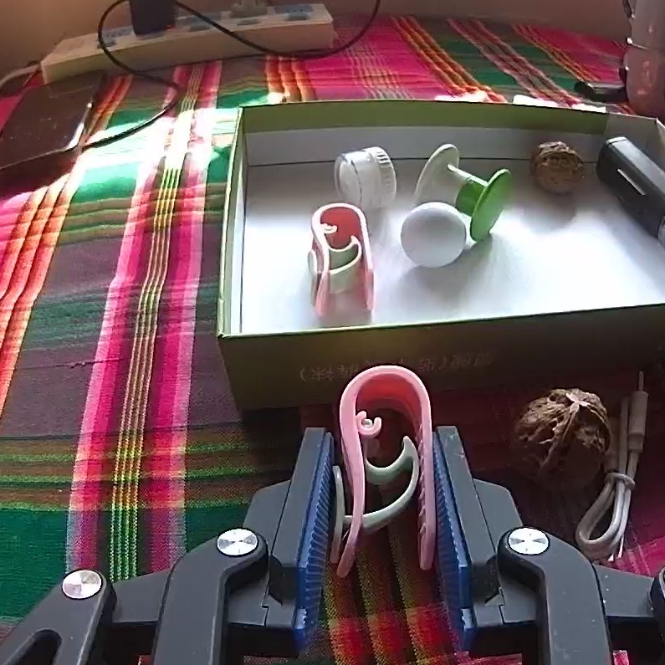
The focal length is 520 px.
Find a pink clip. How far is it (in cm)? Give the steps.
Location: (338, 258)
Endpoints: (310, 261), (370, 256)
Apparent size = √((370 - 310)² + (261 - 256)²) = 60 px
True size ≈ 2.2 cm
Distance from the camera = focal length × true size / apparent size = 520 × 2.2 / 60 = 19.1 cm
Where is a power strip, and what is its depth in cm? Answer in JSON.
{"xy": [287, 28], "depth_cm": 37.2}
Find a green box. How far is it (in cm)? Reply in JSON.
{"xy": [566, 292], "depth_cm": 20.5}
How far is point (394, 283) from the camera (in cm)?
20.1
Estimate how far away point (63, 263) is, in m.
0.20
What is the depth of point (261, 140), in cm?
24.2
